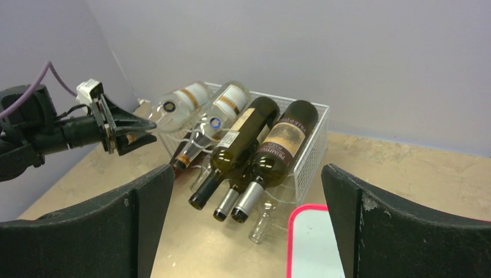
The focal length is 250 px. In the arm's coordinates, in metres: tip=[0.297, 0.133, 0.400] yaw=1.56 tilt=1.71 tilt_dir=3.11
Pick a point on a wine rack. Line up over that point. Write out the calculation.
Wine rack: pixel (312, 147)
Where the gripper would land: below the image
Offset right in the image ≈ 0.091 m
Offset up in the image ≈ 0.274 m
Image right, in the arm's axes = (cos(yaw), sin(yaw)) = (cos(1.56), sin(1.56)) = (0.011, 1.000)
Image up, in the arm's axes = (-sin(yaw), cos(yaw)) = (-1.000, 0.011)
Move = offset right × image right + offset up × image up = 0.091 × (0.011, 1.000) + 0.274 × (-1.000, 0.011) = (-0.273, 0.094) m
Target = tip + move = (0.297, 0.133) + (-0.273, 0.094) = (0.024, 0.227) m
Length of the move = √((-0.273)² + 0.094²) = 0.289 m
Lined up before moving (within 0.02 m)? 0.289 ≥ 0.02, so no
